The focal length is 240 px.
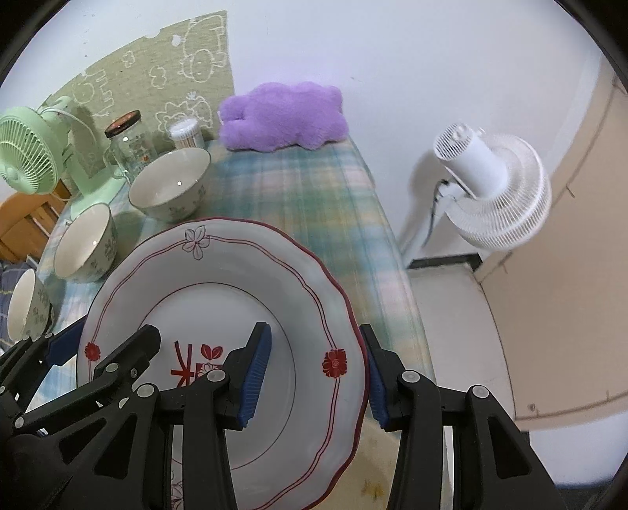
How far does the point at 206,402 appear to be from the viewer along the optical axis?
2.46 inches

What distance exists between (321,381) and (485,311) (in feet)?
4.20

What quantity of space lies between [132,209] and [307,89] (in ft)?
1.22

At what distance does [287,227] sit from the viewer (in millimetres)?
303

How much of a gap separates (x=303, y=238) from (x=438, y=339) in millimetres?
945

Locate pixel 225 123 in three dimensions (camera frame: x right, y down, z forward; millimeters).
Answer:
(-158, -264, 362)

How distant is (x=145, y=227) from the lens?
30.7 centimetres

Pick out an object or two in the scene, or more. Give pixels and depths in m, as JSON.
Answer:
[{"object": "white fan", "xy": [491, 188], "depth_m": 0.372}]

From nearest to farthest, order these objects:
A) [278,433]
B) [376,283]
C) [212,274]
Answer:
[278,433], [212,274], [376,283]

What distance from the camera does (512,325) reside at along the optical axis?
83.6 centimetres

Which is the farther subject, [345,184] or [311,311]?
[345,184]

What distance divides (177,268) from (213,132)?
42.5 centimetres

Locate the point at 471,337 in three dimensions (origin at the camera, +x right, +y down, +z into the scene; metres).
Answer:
(0.767, 0.330, 0.943)

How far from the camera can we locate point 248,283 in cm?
13.5

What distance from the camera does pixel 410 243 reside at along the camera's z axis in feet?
2.07

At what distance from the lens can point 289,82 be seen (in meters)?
0.36

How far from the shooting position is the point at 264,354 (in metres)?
0.10

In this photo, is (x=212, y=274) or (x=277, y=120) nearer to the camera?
(x=212, y=274)
